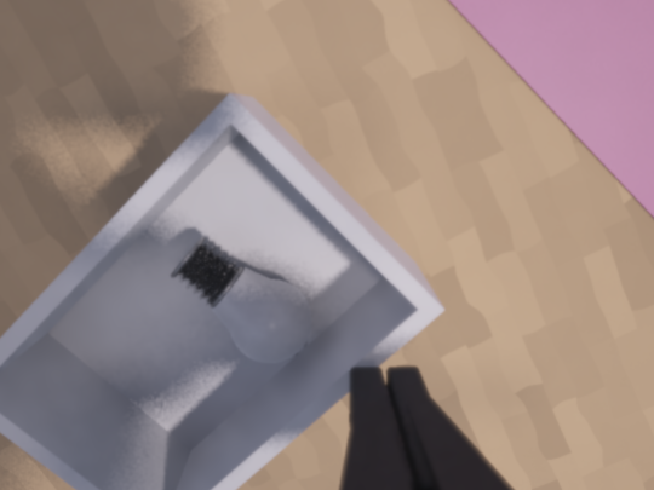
* **farther from lens, the tray at (162, 356) or the bulb at (250, 305):** The tray
* **depth to the spot at pixel (156, 378):** 15 cm
* **the spot at pixel (595, 90) observed depth:** 13 cm
* **measured depth of the spot at pixel (323, 111):** 13 cm
